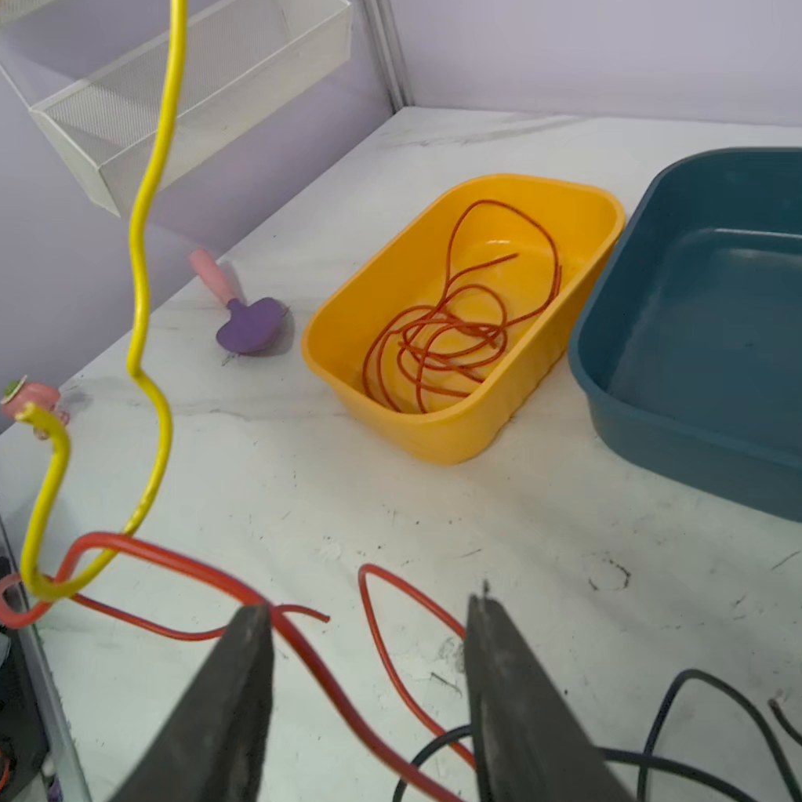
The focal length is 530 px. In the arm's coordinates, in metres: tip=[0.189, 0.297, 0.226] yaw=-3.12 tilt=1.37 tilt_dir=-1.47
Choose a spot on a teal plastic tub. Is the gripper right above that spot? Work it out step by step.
Teal plastic tub: at (771, 343)
Where the gripper would land: below the image
Gap right in the image ≈ 0.210 m
Gap up in the image ≈ 0.214 m
Image right, in the arm's axes = (cos(yaw), sin(yaw)) = (cos(-3.12), sin(-3.12)) = (-1.000, -0.022)
Image up, in the arm's axes = (-sin(yaw), cos(yaw)) = (0.022, -1.000)
Move = gap right × image right + gap up × image up = 0.210 × (-1.000, -0.022) + 0.214 × (0.022, -1.000) = (-0.205, -0.219) m
Target = tip + move = (0.189, 0.297) + (-0.205, -0.219) = (-0.016, 0.078) m
Distance to move = √((-0.205)² + (-0.219)²) = 0.300 m
Lined up (within 0.02 m)? 0.300 ≥ 0.02, so no
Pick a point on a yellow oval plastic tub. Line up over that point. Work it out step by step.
Yellow oval plastic tub: at (578, 212)
Where the gripper would land: below the image
Gap right in the image ≈ 0.133 m
Gap up in the image ≈ 0.342 m
Image right, in the arm's axes = (cos(yaw), sin(yaw)) = (cos(-3.12), sin(-3.12)) = (-1.000, -0.022)
Image up, in the arm's axes = (-sin(yaw), cos(yaw)) = (0.022, -1.000)
Move = gap right × image right + gap up × image up = 0.133 × (-1.000, -0.022) + 0.342 × (0.022, -1.000) = (-0.125, -0.345) m
Target = tip + move = (0.189, 0.297) + (-0.125, -0.345) = (0.064, -0.048) m
Distance to move = √((-0.125)² + (-0.345)²) = 0.367 m
Lined up before moving (within 0.02 m)? 0.367 ≥ 0.02, so no
